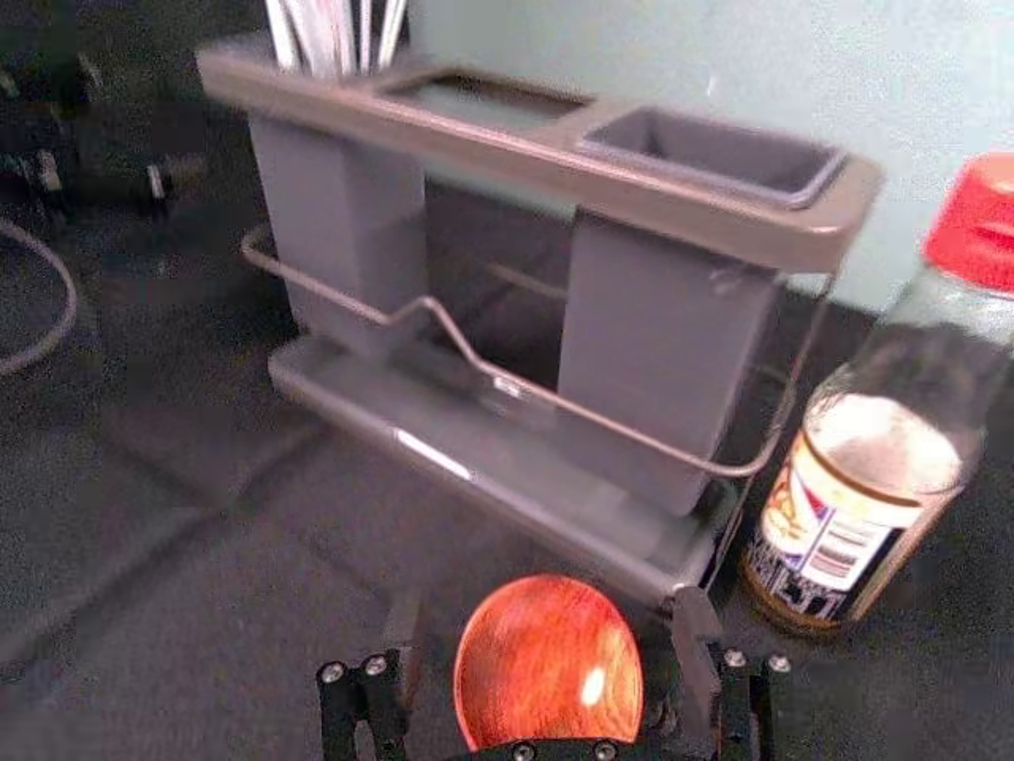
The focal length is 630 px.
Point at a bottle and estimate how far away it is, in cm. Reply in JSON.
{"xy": [889, 444], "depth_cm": 17.7}
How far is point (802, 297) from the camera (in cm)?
42.5
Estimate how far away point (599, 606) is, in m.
0.22
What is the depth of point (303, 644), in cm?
23.2
